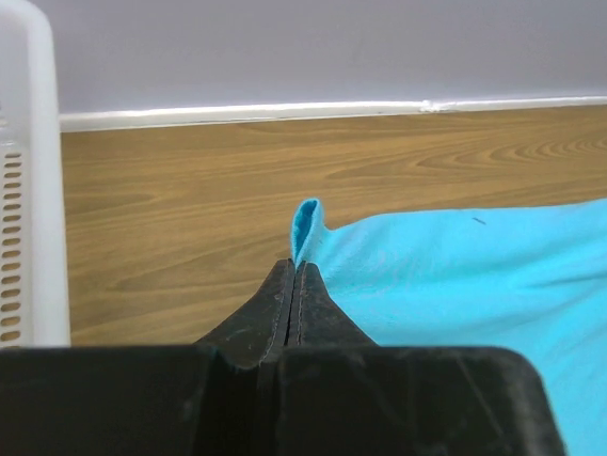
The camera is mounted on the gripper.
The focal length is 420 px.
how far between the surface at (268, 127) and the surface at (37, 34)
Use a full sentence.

The direct distance between the surface at (268, 127) and the surface at (37, 34) works out to 0.189 m.

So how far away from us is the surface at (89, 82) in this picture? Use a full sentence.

By my estimate, the surface at (89, 82) is 0.342 m from the camera.

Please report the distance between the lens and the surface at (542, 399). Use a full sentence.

The depth of the surface at (542, 399) is 0.032 m.

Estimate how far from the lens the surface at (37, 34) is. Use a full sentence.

The distance between the camera and the surface at (37, 34) comes out to 0.262 m.

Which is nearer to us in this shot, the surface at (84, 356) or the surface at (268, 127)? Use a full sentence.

From the camera's viewpoint, the closer of the surface at (84, 356) and the surface at (268, 127) is the surface at (84, 356).

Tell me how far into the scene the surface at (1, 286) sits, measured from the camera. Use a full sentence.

From the viewpoint of this photo, the surface at (1, 286) is 0.273 m away.

